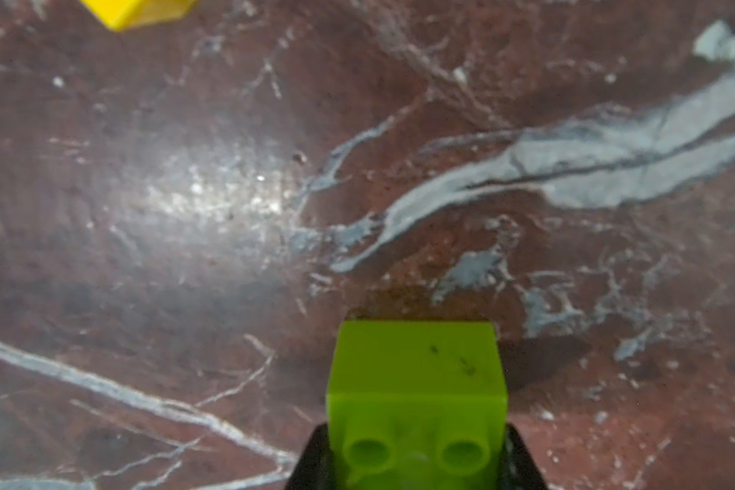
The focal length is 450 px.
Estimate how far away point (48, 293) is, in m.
0.09
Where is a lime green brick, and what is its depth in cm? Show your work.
Location: (415, 386)
Edge pixels: (329, 426), (504, 429)
Size in pixels = √((504 - 329)² + (429 - 426)²) = 175 px
Real size ≈ 3.1 cm
Distance from the camera = focal length × real size / size in pixels = 450 × 3.1 / 175 = 8.0 cm
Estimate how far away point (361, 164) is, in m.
0.08
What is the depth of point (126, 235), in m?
0.09
